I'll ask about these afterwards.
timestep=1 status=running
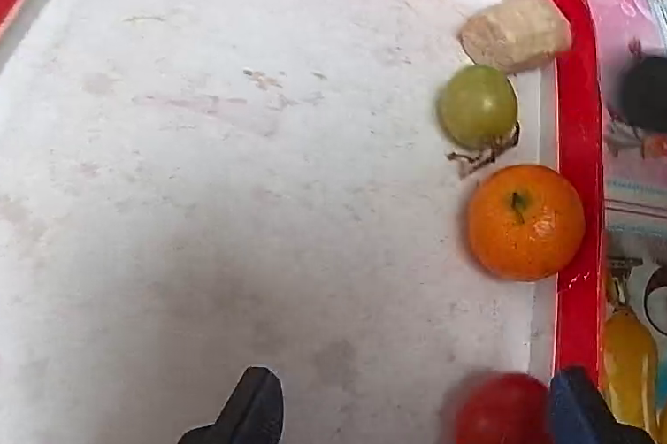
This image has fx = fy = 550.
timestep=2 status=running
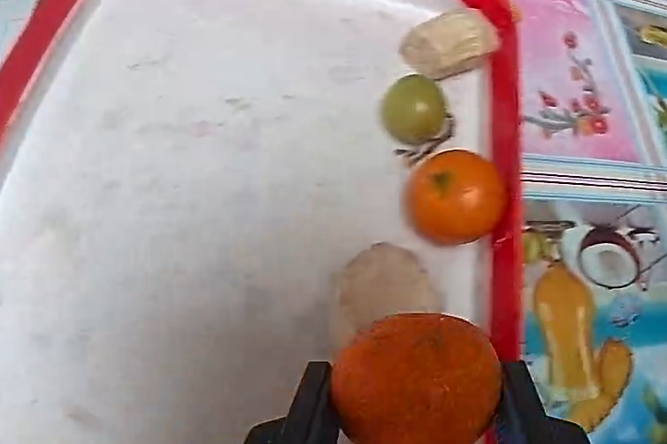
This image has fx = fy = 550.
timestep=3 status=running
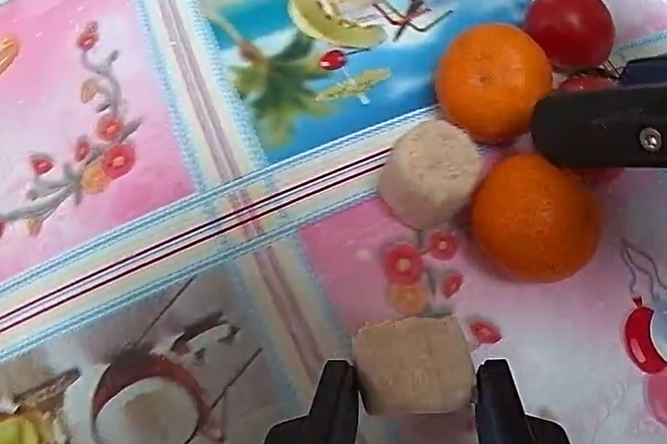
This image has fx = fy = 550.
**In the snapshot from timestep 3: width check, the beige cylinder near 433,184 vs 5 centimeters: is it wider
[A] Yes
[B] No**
B

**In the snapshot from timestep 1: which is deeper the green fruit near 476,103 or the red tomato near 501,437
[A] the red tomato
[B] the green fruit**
B

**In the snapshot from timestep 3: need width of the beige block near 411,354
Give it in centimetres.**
2.4 centimeters.

